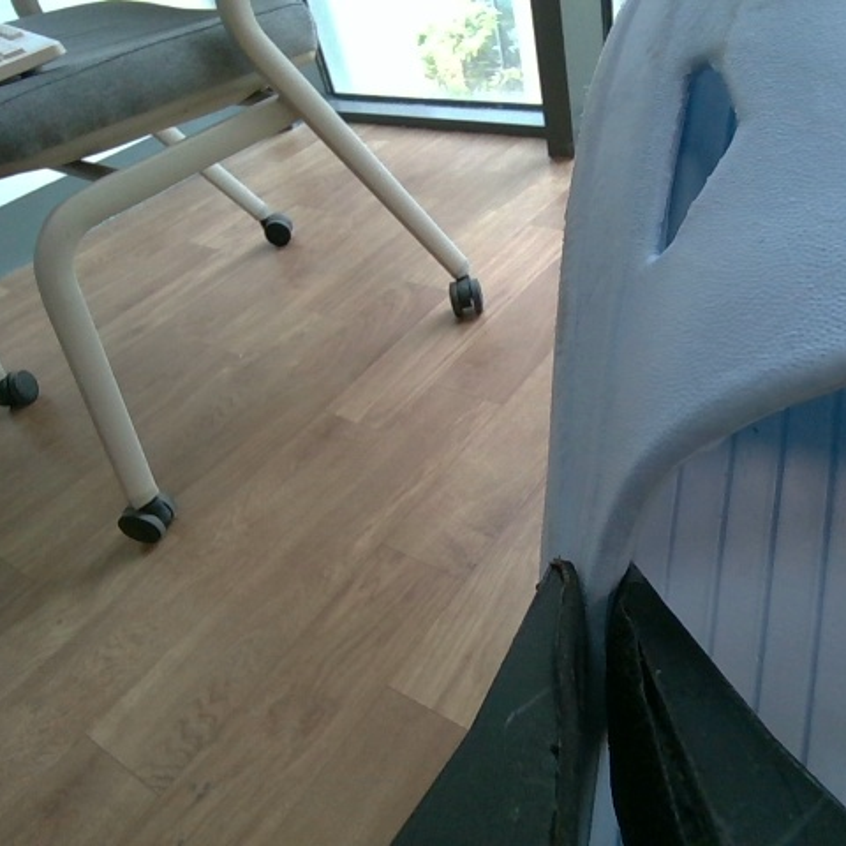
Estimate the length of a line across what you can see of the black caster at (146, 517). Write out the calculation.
Actual span ≈ 6.2 cm
Endpoints: (133, 540), (160, 494)
Span in the image = √((160 - 133)² + (540 - 494)²) = 53 px
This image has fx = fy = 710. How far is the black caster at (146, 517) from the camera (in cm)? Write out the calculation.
Distance from the camera = focal length × actual span / span in the image = 710 × 6.2 / 53 = 83.1 cm
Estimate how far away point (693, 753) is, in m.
0.06
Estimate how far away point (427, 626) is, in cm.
67.0
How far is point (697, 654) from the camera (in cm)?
7.8
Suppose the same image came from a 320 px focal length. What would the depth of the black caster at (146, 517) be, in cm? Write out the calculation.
Distance from the camera = focal length × actual span / span in the image = 320 × 6.2 / 53 = 37.4 cm
